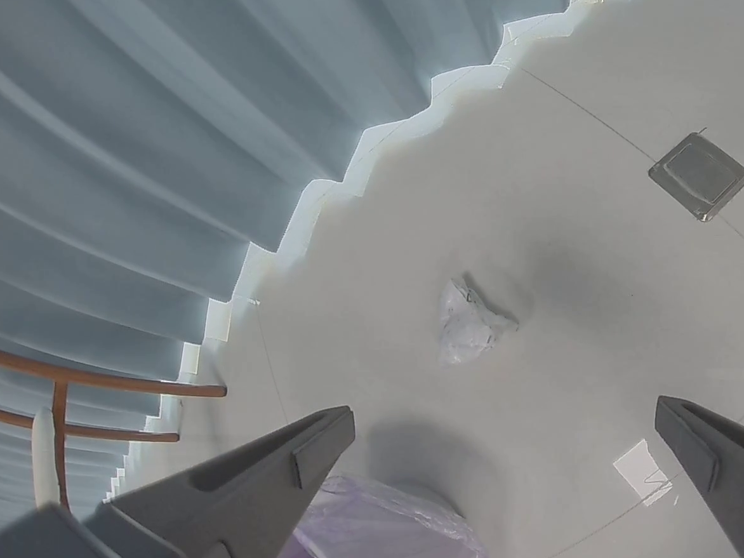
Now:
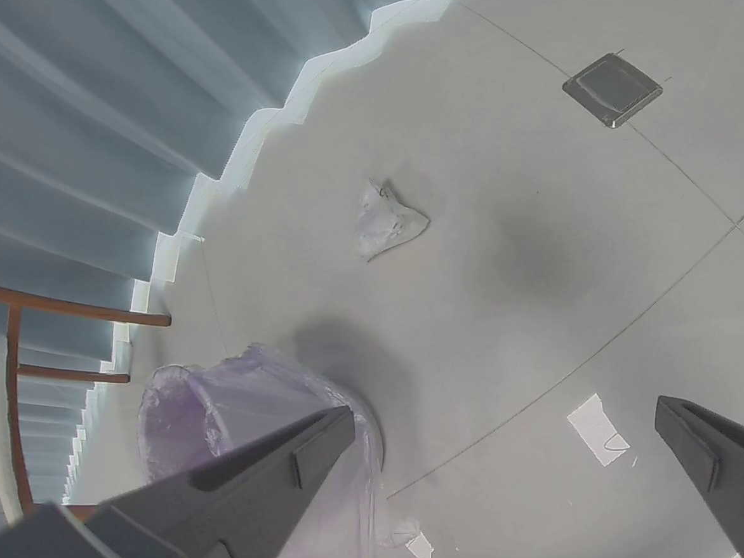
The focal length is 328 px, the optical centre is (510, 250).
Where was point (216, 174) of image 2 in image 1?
[272, 247]
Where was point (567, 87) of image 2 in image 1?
[653, 173]
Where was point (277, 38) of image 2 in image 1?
[331, 107]
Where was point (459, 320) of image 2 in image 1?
[554, 428]
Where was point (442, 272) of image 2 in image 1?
[534, 379]
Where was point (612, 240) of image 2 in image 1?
[709, 346]
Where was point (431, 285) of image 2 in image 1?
[522, 392]
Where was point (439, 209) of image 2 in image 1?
[527, 309]
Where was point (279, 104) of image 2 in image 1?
[338, 177]
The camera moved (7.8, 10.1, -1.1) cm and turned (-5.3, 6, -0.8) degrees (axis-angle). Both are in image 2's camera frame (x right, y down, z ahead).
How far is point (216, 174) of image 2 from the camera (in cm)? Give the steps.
In image 1: (272, 247)
Lens distortion: too large to triangulate
Estimated depth ≈ 57.0 cm
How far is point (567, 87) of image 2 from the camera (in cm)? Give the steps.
In image 1: (653, 173)
Lens distortion: too large to triangulate
Estimated depth ≈ 48.7 cm
